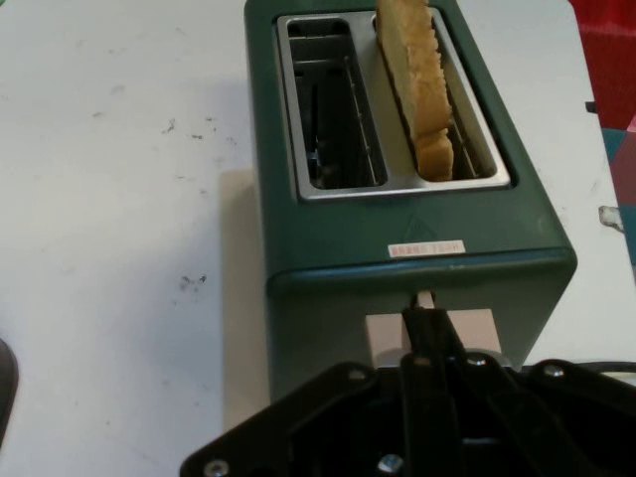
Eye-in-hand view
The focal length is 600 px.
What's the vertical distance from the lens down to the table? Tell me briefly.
It's 14.2 in up.
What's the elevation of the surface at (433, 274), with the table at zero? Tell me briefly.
Its height is 6.5 in.
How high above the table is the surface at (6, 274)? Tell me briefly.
It's 0.0 in up.
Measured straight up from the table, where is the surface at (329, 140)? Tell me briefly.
It's 3.4 in up.
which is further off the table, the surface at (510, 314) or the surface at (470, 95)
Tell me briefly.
The surface at (470, 95) is higher.
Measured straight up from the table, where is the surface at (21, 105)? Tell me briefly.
It's 0.0 in up.
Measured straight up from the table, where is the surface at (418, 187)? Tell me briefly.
It's 6.6 in up.
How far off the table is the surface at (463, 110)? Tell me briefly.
It's 6.4 in up.
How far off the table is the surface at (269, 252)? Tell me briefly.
It's 6.4 in up.
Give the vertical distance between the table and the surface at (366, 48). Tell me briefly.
Its height is 6.6 in.
